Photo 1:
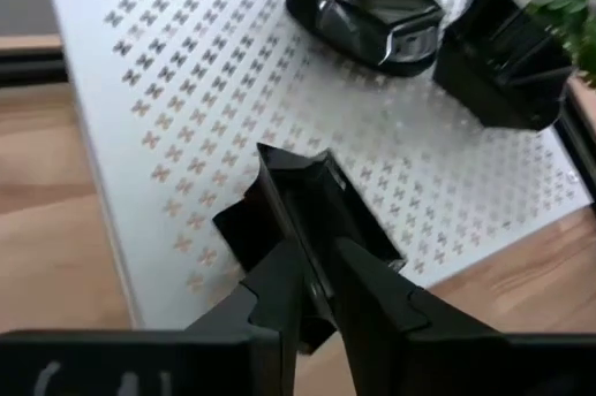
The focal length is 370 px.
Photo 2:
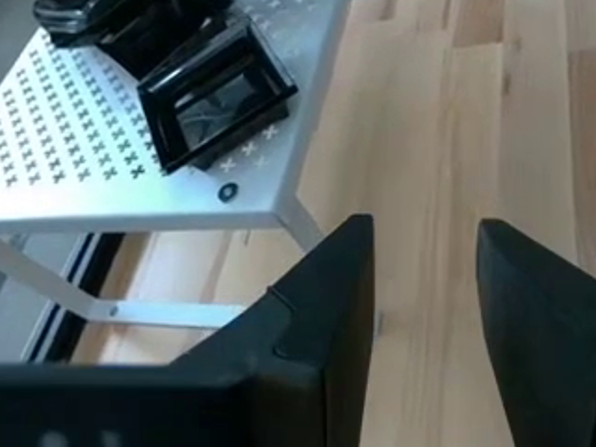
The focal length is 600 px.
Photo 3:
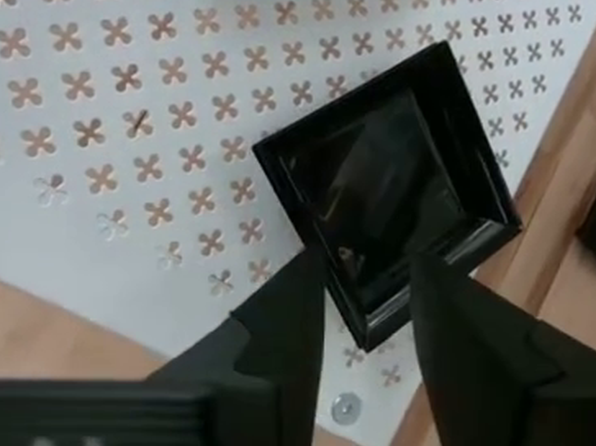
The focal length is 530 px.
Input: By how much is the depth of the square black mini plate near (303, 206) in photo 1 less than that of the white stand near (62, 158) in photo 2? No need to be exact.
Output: 155 millimeters.
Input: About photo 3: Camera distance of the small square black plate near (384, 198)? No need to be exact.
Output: 152 millimeters.
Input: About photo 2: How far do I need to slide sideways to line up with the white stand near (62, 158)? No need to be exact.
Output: Left by 169 millimeters.
